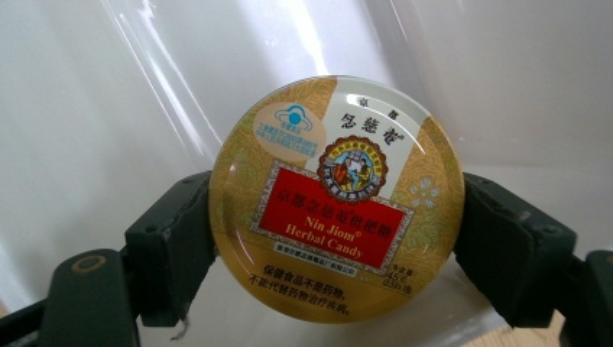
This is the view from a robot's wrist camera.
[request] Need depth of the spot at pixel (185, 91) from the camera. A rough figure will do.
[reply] 18 cm
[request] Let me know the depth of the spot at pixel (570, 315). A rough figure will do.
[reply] 6 cm
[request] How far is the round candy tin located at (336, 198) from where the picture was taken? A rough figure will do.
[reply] 7 cm
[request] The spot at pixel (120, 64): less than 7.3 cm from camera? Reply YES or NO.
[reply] NO
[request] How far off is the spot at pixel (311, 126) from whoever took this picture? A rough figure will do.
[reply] 7 cm
